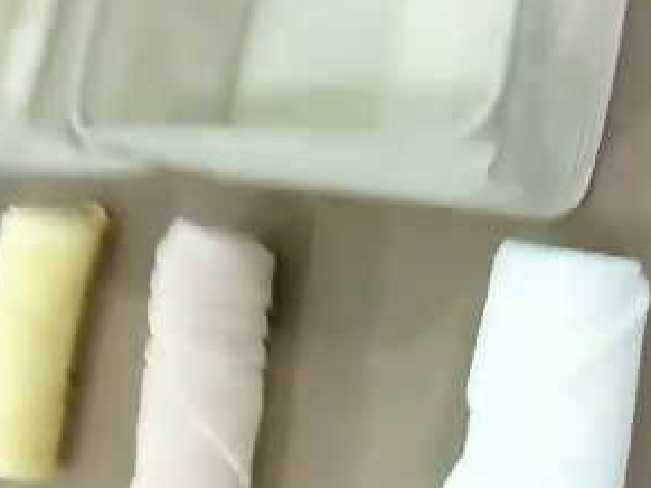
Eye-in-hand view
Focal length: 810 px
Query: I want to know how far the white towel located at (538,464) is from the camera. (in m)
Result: Approx. 0.336 metres.
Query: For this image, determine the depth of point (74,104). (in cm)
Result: Approx. 47.5 centimetres.
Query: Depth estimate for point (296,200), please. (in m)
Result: Approx. 0.522 metres.
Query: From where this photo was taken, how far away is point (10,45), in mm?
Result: Approx. 746 millimetres.
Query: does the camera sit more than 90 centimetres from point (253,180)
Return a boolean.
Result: False
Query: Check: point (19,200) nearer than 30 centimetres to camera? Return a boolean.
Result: False
